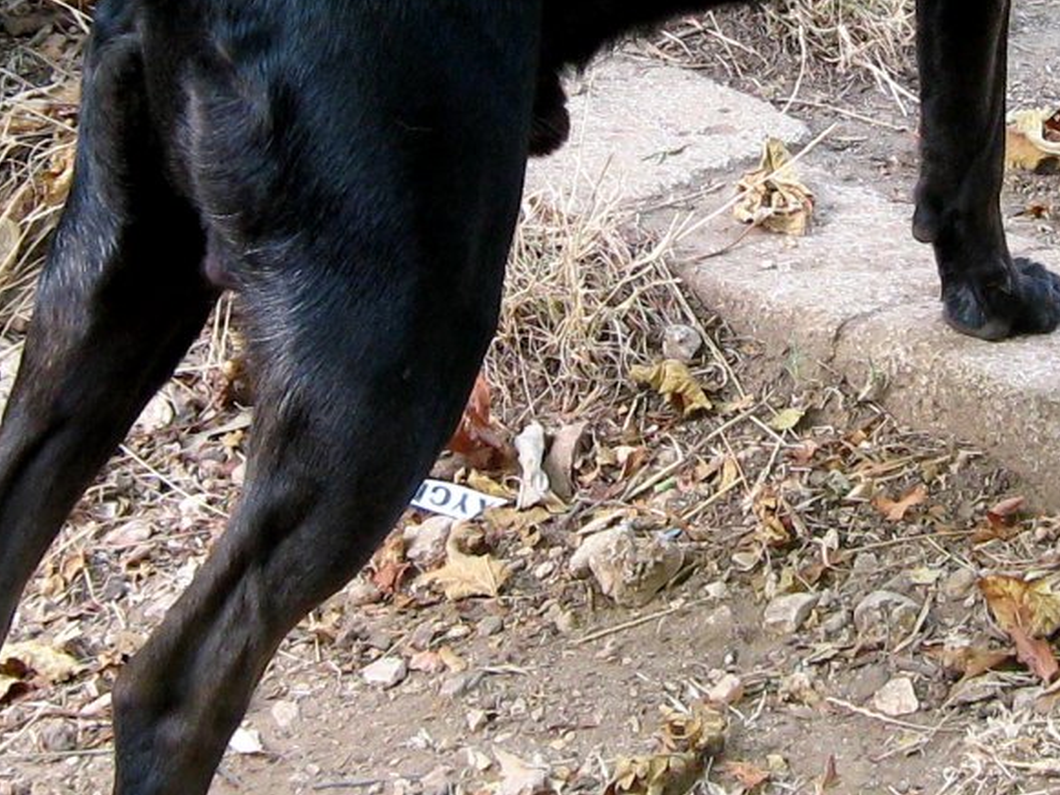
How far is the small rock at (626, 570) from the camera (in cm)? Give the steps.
Edges: (593, 532), (669, 586)
Actual size ≈ 11.3 cm
Apparent size = √((669 - 593)² + (586 - 532)²) = 93 px
Focal length ≈ 2670 px
Depth = focal length × actual size / apparent size = 2670 × 11.3 / 93 = 324.4 cm
